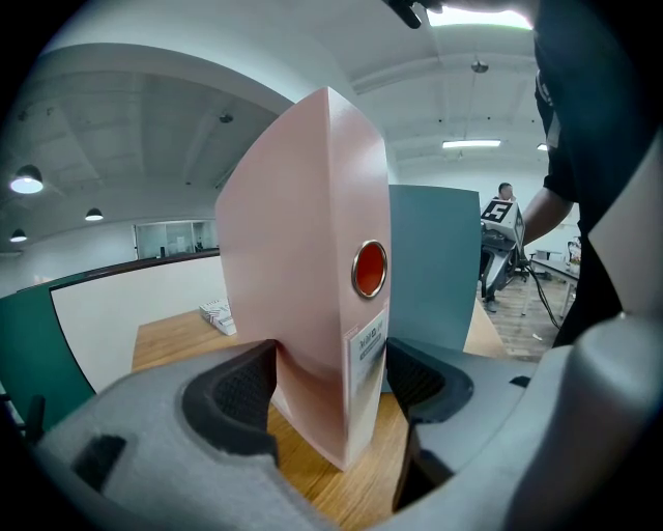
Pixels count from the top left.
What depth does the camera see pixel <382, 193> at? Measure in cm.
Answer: 6.9 centimeters.
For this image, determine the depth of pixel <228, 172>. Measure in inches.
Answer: Around 157.8 inches.
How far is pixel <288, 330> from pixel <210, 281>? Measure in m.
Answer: I get 0.733 meters.
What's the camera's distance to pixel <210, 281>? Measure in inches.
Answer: Estimated at 23.4 inches.
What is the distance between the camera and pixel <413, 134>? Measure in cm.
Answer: It's roughly 268.4 centimeters from the lens.
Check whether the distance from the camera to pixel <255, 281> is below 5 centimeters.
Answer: No.
